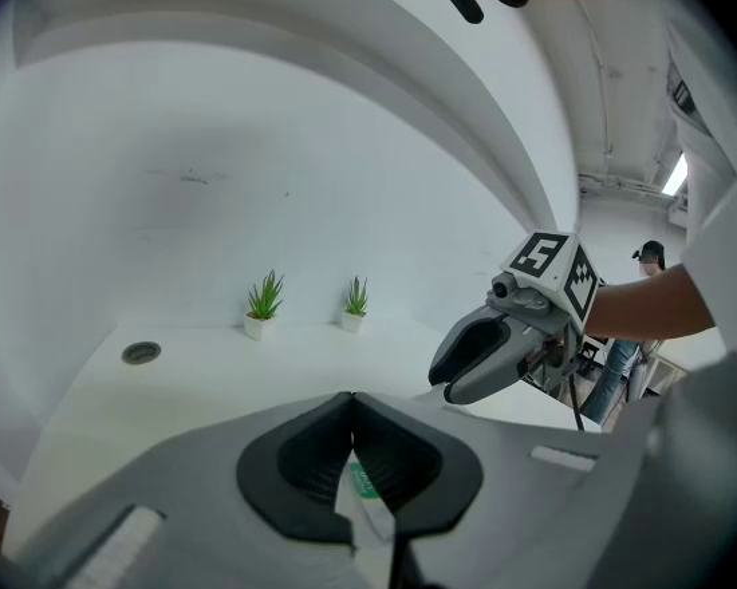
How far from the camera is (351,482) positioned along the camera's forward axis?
0.449 ft

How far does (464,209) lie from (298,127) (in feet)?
2.077

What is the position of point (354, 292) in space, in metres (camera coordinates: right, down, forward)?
(-0.035, -0.005, 0.501)

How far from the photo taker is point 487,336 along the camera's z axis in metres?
0.212

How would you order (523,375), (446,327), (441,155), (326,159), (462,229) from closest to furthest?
(523,375), (326,159), (441,155), (462,229), (446,327)

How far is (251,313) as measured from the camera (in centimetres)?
35.5

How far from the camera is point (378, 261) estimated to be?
21.35 inches

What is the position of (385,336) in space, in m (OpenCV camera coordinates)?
(0.043, 0.108, 0.510)

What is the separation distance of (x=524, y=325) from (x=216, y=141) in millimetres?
523

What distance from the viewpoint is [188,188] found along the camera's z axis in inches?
9.92

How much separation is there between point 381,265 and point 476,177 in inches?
22.88

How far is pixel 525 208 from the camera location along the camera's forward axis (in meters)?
1.126

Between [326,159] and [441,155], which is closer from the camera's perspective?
[326,159]

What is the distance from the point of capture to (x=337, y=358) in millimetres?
373

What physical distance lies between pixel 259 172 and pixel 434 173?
50.7cm

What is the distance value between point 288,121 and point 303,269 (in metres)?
0.316

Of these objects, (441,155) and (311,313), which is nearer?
(311,313)

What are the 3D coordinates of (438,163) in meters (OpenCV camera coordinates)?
(0.230, -0.415, 0.568)

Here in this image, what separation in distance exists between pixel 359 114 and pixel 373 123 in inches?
1.64

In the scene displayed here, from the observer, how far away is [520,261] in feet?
0.615

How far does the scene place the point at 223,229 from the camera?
31.1cm

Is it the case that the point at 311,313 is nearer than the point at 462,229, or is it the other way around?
the point at 311,313

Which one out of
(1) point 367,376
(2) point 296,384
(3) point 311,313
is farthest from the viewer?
(3) point 311,313
